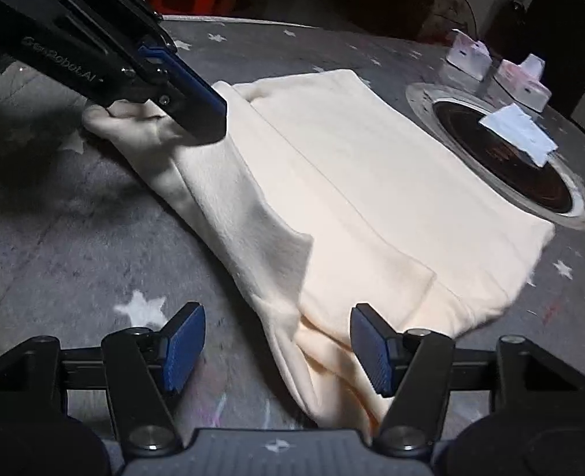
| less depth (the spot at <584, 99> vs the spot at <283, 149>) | the spot at <283, 149> |
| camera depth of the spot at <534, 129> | 63.0 cm |
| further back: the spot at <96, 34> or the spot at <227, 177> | the spot at <227, 177> |
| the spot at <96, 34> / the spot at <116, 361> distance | 13.2 cm |
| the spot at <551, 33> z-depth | 377.4 cm |
